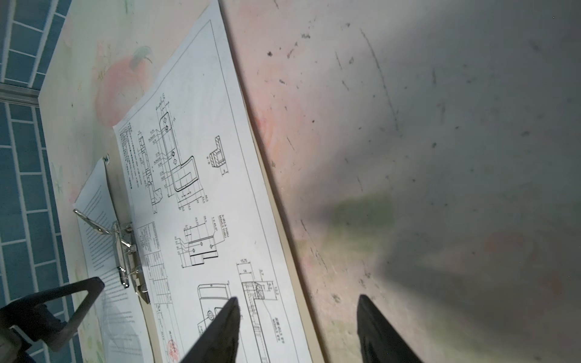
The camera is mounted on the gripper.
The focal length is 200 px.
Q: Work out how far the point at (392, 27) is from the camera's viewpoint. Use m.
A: 0.095
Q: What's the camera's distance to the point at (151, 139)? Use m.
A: 0.220
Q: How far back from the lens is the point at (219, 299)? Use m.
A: 0.179
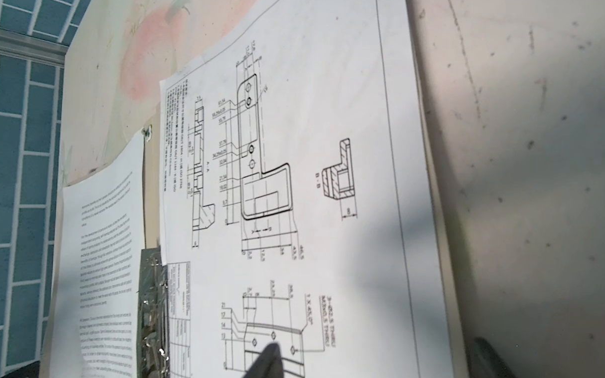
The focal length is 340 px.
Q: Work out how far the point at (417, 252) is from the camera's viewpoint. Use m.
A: 0.103
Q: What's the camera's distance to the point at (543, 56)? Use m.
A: 0.076
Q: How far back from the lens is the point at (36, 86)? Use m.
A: 0.745
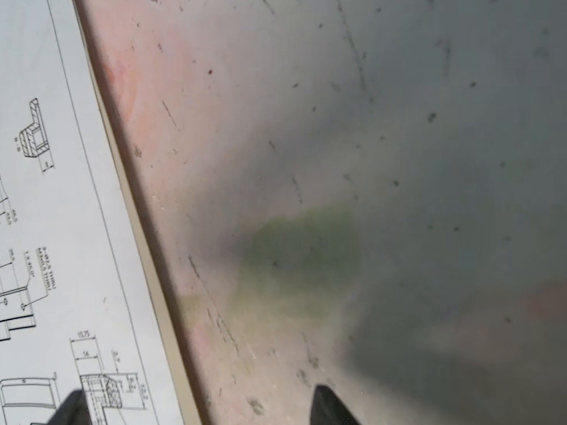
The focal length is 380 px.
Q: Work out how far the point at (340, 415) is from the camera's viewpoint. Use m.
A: 0.088
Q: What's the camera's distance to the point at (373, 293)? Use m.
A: 0.109
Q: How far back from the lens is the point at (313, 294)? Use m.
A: 0.114
